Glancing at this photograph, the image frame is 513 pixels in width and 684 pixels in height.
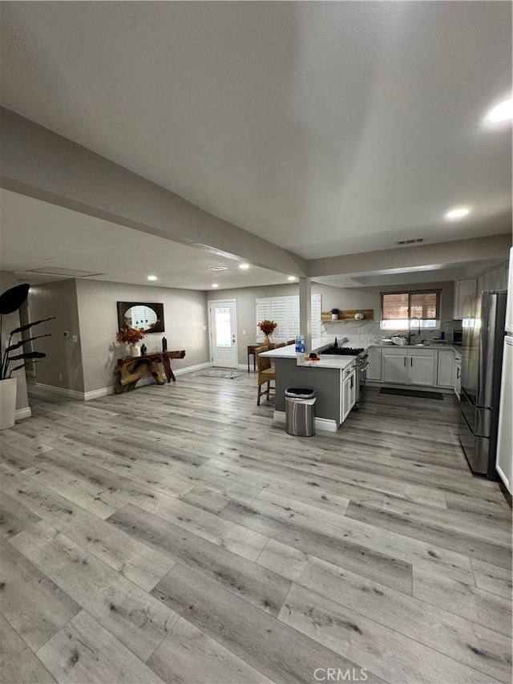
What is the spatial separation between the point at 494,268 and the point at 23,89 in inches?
199

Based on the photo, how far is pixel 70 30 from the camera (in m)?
0.88

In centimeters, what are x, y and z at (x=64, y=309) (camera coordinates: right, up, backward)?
(-391, 65, -578)

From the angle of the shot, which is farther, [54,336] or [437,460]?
[54,336]

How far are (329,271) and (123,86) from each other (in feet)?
11.6

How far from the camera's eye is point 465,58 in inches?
39.7

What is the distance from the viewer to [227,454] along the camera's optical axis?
3.29 metres

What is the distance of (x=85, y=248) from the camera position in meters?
3.32

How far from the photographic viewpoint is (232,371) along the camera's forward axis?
820 cm

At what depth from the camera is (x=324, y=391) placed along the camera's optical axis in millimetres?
3916

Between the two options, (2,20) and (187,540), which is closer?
(2,20)

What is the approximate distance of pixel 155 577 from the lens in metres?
1.75

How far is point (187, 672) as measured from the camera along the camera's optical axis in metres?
1.29

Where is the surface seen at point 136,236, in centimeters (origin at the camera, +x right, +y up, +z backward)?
(-123, 107, -290)

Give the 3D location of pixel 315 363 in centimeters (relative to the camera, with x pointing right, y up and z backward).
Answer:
(83, -31, -402)

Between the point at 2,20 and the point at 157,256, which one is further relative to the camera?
the point at 157,256

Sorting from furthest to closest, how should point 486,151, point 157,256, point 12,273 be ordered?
point 12,273
point 157,256
point 486,151

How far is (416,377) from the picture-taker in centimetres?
565

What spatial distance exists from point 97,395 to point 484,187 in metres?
6.62

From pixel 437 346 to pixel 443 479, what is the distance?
3.46 meters

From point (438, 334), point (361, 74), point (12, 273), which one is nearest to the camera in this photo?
point (361, 74)

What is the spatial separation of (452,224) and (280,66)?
2606 mm

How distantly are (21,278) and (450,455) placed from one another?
23.8 feet
